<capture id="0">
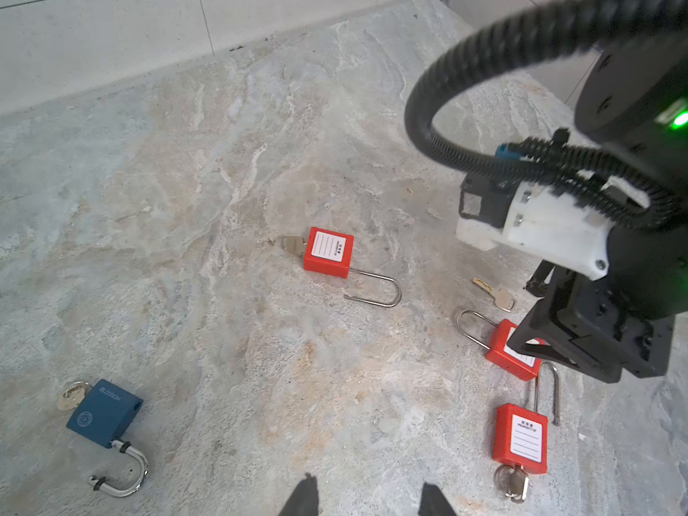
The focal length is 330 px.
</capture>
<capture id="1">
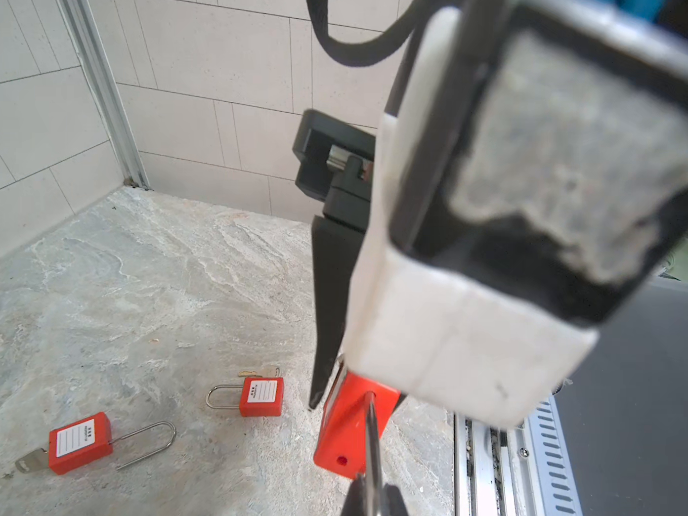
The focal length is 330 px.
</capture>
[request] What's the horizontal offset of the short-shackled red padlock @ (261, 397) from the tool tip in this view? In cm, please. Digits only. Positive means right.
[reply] -11.7
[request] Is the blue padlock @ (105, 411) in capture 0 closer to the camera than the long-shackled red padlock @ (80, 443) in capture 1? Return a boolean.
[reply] true
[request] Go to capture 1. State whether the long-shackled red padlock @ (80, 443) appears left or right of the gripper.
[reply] left
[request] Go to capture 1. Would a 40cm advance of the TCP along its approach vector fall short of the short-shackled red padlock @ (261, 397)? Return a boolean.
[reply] false
